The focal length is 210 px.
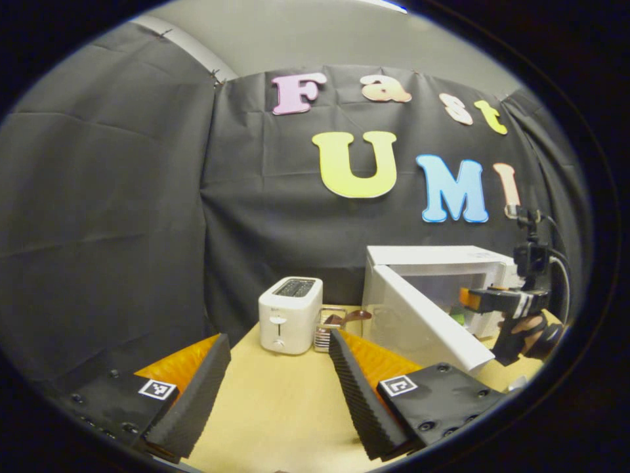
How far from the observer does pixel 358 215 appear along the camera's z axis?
2.606 feet

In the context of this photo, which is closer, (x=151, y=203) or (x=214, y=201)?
(x=151, y=203)

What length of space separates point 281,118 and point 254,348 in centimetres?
104.3

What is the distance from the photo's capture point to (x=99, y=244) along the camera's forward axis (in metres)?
0.339

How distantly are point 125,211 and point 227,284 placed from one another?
54.9cm

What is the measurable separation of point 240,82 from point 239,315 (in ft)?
4.814

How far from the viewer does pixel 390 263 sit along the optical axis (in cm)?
46.2

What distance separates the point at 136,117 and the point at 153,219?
0.449 metres

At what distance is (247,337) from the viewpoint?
1.765 ft

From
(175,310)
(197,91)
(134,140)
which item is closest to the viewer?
(134,140)

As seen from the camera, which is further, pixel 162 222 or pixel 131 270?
pixel 162 222

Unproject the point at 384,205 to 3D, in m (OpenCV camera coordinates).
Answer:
(0.278, -0.134, 0.789)

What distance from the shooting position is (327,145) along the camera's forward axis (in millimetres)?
806

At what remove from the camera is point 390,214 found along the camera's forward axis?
0.789m

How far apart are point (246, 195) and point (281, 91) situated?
0.703 m

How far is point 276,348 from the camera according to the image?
1.493 feet

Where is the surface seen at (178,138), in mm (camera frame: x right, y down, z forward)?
(-532, -468, 633)

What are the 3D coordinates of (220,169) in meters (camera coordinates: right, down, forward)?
(-0.399, -0.338, 0.800)

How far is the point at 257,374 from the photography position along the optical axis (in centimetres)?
37.7

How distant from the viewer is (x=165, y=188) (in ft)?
1.935

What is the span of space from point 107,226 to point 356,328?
0.820 metres

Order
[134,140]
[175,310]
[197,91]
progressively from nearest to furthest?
[134,140]
[175,310]
[197,91]

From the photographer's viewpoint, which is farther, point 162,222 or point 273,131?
point 273,131
